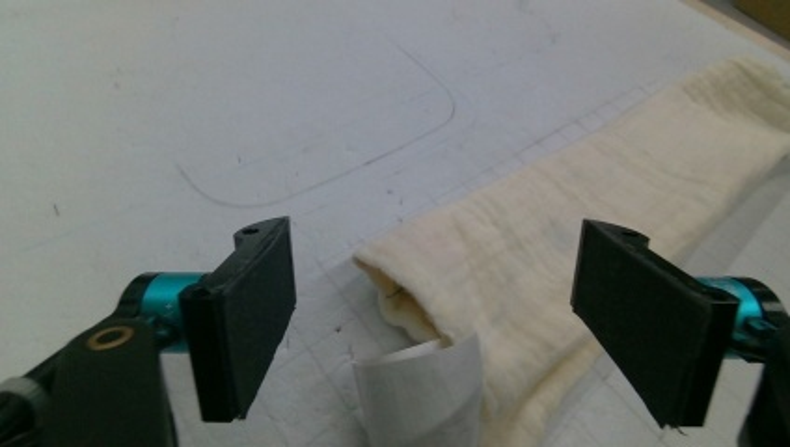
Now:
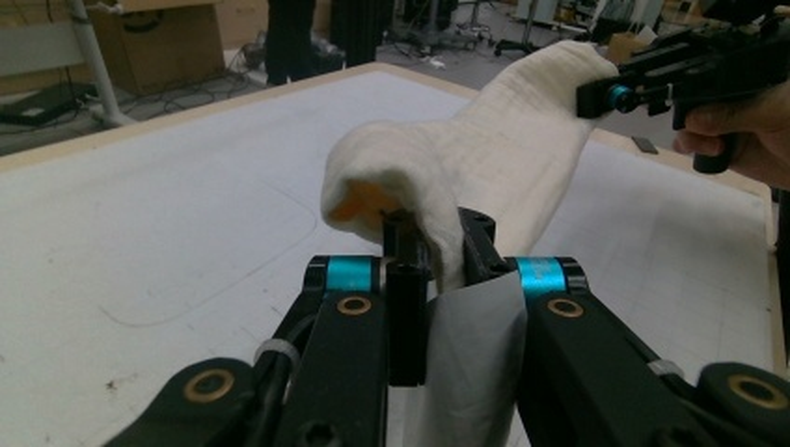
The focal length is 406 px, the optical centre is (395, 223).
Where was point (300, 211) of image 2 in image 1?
[434, 88]
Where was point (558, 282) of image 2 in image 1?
on the gripper
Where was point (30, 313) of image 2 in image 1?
[92, 154]
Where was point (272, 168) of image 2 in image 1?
[398, 19]
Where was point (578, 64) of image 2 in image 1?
moved
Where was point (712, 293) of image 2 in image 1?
out of view
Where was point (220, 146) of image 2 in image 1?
out of view
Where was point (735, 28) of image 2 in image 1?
out of view
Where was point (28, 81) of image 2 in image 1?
out of view
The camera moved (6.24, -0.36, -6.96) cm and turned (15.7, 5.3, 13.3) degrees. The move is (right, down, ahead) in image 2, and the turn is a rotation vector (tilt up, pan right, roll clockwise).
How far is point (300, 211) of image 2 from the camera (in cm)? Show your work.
In image 1: (434, 88)
Lens distortion: small
Without the rotation = (434, 88) rotated by (-15.7, -5.3, -13.3) degrees = (378, 202)
Disparity in x = 378 - 300 = 78 px
Pixels from centre = 378 - 395 = -17 px
Depth = (focal length × move right - pixels from centre × move ahead) / disparity = (406 × 6.24 - (-17) × (-6.96)) / 78 = (2533.44 - 118.32) / 78 = 2415.12 / 78 = 31.0 cm
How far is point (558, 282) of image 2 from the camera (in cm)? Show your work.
In image 1: it moves with the camera, so can't triangulate
Depth ≈ 8.4 cm
